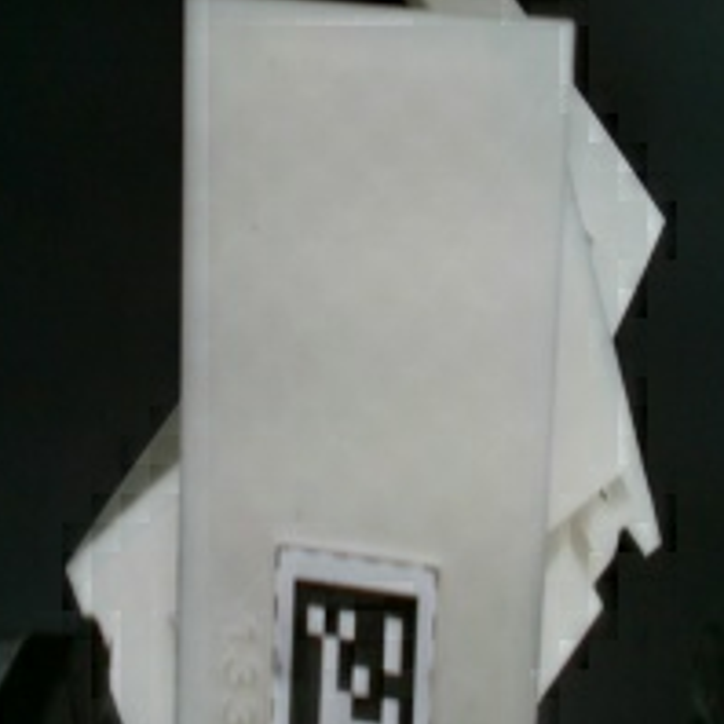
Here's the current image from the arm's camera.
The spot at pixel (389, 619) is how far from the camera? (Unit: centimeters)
Maybe 9.1cm.
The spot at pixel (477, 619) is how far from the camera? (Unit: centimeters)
Maybe 9.1cm.
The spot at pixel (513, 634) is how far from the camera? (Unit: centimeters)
Maybe 9.0cm.
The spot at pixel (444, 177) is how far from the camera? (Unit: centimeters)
Maybe 8.6cm.
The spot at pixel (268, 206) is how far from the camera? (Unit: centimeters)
Maybe 8.7cm.
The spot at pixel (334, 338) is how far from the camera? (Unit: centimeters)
Maybe 8.8cm.
